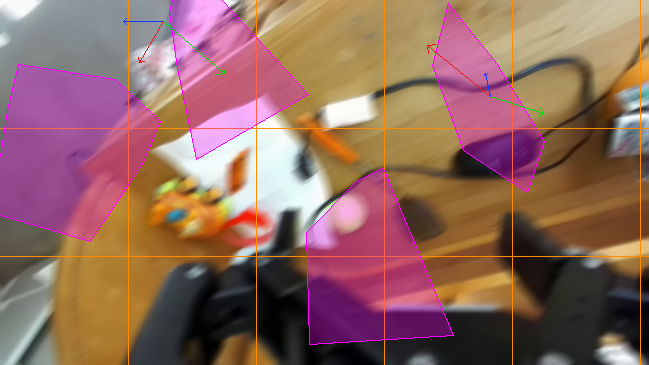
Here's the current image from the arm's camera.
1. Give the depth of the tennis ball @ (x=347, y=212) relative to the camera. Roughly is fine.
22 inches
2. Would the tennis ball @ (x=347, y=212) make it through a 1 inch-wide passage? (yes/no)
no
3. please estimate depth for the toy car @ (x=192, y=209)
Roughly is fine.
24 inches
